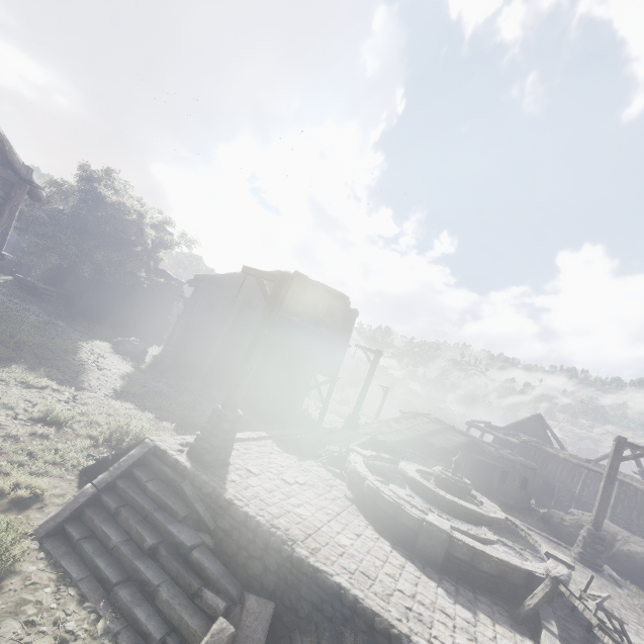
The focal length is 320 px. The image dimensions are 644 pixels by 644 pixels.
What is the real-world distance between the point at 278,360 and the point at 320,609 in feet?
62.4

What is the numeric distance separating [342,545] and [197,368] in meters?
22.3

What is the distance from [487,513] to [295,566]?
6.00m

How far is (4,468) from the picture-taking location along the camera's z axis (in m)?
6.81

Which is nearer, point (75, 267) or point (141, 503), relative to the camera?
point (141, 503)

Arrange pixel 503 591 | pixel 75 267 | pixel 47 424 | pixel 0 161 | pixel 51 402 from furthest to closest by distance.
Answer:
pixel 75 267
pixel 0 161
pixel 51 402
pixel 47 424
pixel 503 591

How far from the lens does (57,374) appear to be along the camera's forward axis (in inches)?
519

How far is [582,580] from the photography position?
9844 mm

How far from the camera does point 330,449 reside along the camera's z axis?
36.1 ft

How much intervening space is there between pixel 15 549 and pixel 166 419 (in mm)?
8359

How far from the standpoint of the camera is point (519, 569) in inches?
264

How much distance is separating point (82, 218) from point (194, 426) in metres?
18.1

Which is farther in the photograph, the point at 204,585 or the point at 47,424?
the point at 47,424

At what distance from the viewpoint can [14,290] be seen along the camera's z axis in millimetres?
23233

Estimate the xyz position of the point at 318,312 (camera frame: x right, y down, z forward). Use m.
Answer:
(-0.21, -0.60, 22.47)

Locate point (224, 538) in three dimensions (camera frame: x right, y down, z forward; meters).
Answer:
(-1.76, 3.94, 5.86)

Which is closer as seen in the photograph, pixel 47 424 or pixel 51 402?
pixel 47 424

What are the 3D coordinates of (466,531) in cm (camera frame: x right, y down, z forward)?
(376, 545, 841)

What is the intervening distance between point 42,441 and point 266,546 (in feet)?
22.6

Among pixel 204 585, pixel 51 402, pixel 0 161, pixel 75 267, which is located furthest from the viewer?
pixel 75 267

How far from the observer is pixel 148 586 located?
5.04m

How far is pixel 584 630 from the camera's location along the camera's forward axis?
6.87 m

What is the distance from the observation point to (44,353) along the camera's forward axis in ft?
46.3
